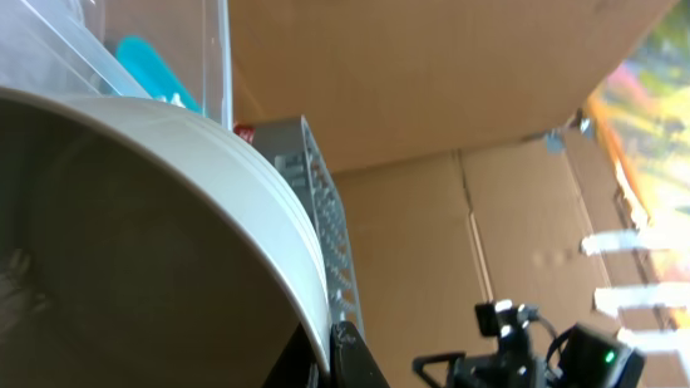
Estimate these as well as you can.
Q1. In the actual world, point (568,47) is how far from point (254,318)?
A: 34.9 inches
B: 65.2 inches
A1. A

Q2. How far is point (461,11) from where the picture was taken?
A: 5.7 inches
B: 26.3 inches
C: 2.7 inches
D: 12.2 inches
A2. B

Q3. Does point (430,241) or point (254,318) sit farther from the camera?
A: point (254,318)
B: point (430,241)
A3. B

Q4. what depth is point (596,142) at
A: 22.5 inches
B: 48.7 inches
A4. B

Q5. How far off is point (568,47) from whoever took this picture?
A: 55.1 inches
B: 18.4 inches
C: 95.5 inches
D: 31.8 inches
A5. D

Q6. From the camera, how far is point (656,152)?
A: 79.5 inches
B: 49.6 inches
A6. B

